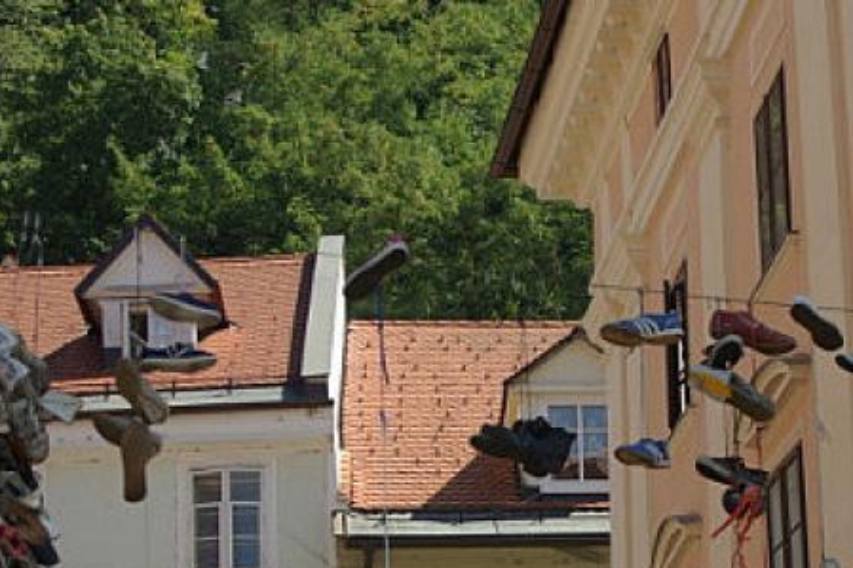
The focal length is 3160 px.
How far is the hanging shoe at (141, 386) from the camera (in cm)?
1395.3
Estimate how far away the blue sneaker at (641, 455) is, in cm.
1707.8
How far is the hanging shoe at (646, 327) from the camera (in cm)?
1454.7
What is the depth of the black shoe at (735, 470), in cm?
1543.8
